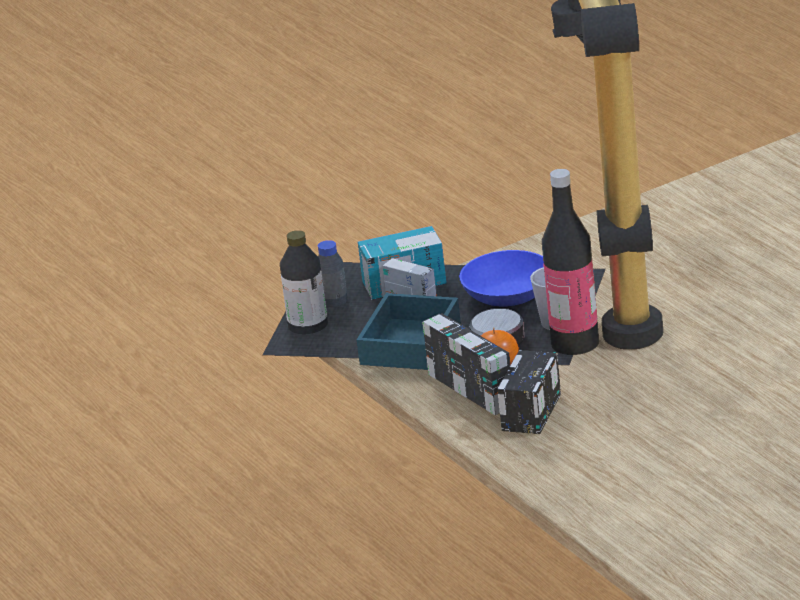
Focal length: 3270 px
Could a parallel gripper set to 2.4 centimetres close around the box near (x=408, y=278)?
No.
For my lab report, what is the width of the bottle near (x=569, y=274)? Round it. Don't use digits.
Seven centimetres.
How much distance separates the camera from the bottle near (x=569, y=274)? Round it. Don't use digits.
Five hundred five centimetres.
